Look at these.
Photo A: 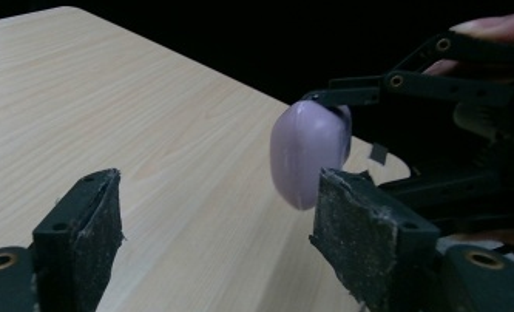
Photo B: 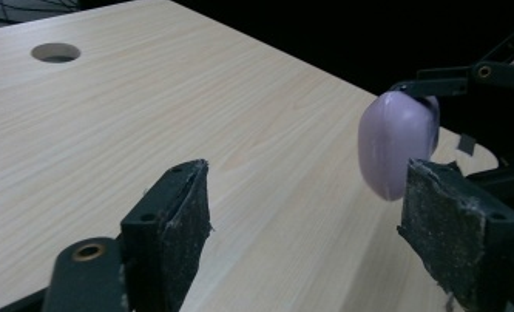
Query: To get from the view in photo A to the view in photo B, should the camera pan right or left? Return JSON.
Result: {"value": "left"}
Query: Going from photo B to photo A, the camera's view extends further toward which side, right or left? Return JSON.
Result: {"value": "right"}
